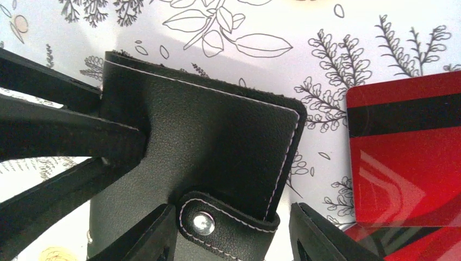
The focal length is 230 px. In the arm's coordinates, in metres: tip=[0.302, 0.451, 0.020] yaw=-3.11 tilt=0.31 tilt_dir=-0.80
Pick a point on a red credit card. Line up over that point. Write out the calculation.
Red credit card: at (404, 111)
Where the gripper would land: (236, 215)
Offset right in the picture ≈ 0.058 m
Offset up in the picture ≈ 0.042 m
Picture right, in the arm's axes = (cos(yaw), sin(yaw)) = (cos(-3.11), sin(-3.11)) = (-1.000, -0.032)
Picture up, in the arm's axes = (-sin(yaw), cos(yaw)) = (0.032, -1.000)
Move = offset right × picture right + offset up × picture up = 0.058 × (-1.000, -0.032) + 0.042 × (0.032, -1.000) = (-0.057, -0.044) m
New position = tip + move = (0.302, 0.451) + (-0.057, -0.044) = (0.245, 0.407) m
Length of the move = √((-0.057)² + (-0.044)²) = 0.072 m
Lined up before moving (within 0.02 m)? 0.072 ≥ 0.02, so no
